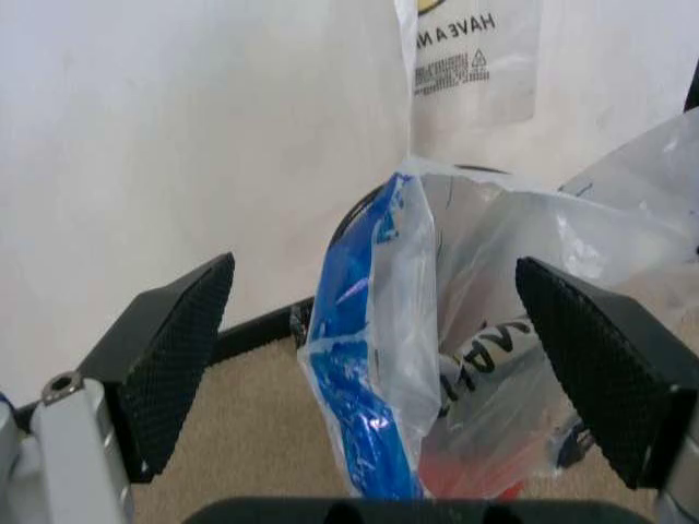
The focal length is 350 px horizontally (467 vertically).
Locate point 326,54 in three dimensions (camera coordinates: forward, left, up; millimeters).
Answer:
(486, 26, 217)

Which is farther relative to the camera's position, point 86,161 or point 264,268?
point 264,268

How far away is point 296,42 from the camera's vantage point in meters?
0.472

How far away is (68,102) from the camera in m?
0.445

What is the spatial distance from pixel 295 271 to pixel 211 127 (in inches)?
8.85

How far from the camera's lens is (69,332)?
0.582 m

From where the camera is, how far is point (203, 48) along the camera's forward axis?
45.2 centimetres

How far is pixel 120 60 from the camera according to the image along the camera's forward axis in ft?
1.437

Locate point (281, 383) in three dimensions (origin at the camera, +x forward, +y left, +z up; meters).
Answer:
(0.609, 0.110, -0.154)

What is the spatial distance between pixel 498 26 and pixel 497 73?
0.157 ft

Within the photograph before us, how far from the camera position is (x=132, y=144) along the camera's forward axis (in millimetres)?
481

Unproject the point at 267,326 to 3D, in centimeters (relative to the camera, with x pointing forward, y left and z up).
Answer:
(65.7, 14.5, -8.7)

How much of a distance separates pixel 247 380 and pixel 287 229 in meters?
0.216

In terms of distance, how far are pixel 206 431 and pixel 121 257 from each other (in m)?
0.247

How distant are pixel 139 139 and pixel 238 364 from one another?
1.076 feet

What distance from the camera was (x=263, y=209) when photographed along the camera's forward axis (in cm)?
56.3

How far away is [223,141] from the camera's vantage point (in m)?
0.506

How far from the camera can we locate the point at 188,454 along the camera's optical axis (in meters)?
0.558

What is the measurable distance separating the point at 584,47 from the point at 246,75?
0.531 meters
